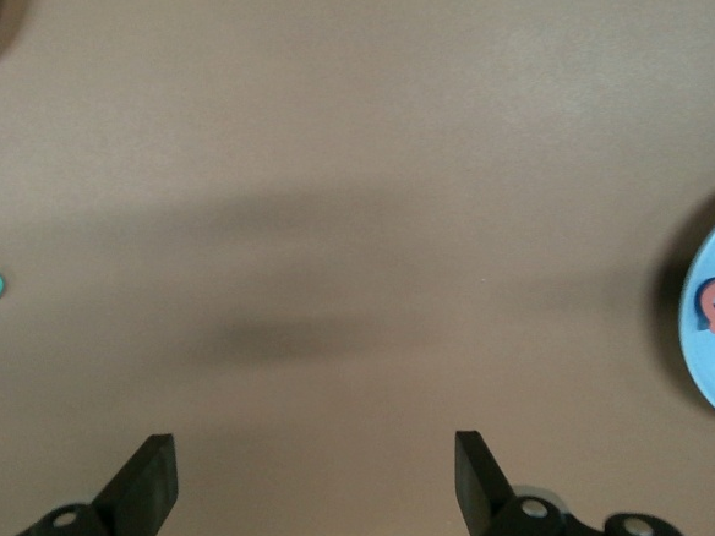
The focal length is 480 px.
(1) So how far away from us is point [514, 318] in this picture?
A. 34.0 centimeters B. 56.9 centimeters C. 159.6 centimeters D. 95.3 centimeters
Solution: A. 34.0 centimeters
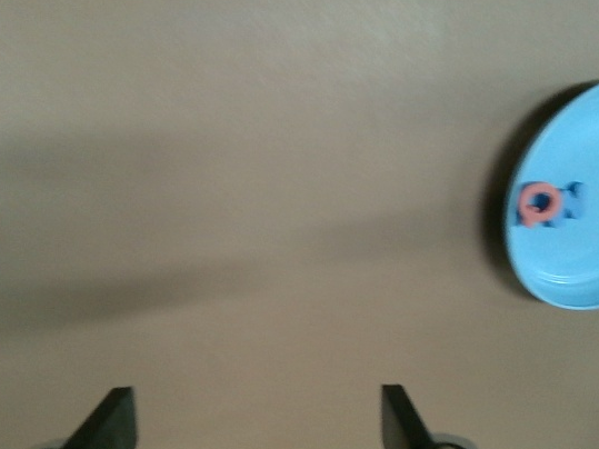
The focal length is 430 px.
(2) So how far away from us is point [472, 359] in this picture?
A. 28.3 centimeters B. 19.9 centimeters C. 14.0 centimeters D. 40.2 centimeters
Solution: D. 40.2 centimeters
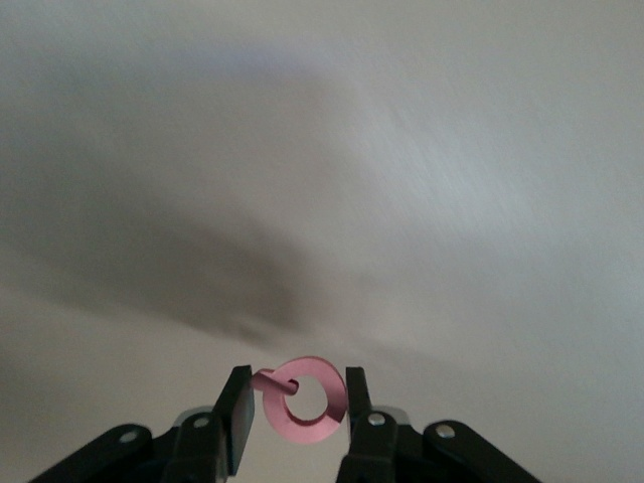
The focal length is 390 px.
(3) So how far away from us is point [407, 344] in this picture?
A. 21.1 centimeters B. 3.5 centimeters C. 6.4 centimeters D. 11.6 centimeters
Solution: A. 21.1 centimeters
